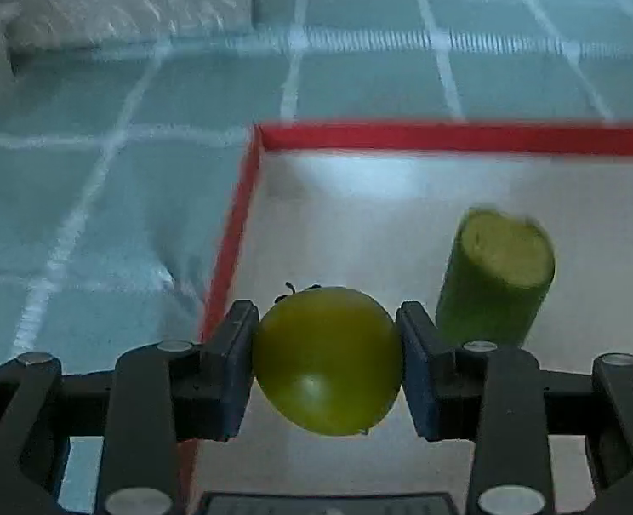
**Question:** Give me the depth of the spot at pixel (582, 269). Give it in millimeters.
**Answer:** Around 235 mm.

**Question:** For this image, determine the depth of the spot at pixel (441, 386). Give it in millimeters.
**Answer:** Around 103 mm.

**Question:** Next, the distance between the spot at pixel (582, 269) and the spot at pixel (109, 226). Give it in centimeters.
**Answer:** Around 19.6 cm.

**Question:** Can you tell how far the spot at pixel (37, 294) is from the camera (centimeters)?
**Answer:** Around 23.5 cm.

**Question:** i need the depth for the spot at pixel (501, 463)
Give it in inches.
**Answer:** Around 2.8 in.

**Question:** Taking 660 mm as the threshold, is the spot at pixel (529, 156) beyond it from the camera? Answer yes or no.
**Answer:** No.

